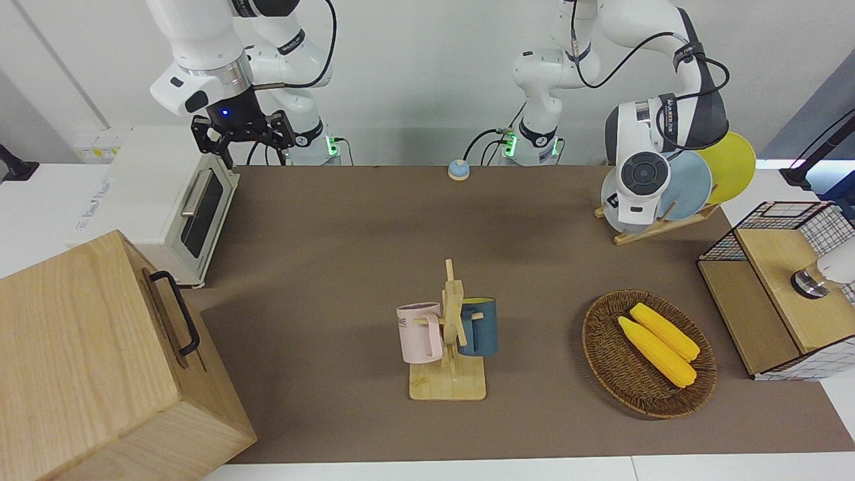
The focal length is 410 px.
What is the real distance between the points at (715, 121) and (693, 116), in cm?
3.4
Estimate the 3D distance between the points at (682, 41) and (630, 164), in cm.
23.7
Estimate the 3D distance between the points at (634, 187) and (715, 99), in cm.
17.9
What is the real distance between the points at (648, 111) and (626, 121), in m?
0.035
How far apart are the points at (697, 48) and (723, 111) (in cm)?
12.1
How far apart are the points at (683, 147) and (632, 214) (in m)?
0.159
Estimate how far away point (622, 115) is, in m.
0.710
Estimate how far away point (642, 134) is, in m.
0.684
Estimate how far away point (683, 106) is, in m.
0.670
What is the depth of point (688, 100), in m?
0.670
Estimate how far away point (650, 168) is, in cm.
66.5
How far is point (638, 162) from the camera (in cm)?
67.1
